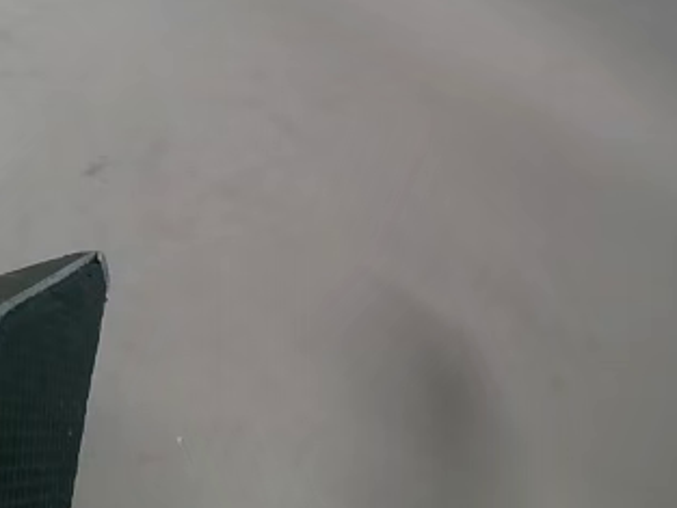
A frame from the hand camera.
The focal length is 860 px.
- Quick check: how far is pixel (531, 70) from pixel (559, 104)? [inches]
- 0.4in
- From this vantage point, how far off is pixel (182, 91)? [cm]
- 15.3cm
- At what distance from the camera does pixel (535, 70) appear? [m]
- 0.188m
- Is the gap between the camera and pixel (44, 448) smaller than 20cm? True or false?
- True
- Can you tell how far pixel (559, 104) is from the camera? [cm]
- 18.3cm
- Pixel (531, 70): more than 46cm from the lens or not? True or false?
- False
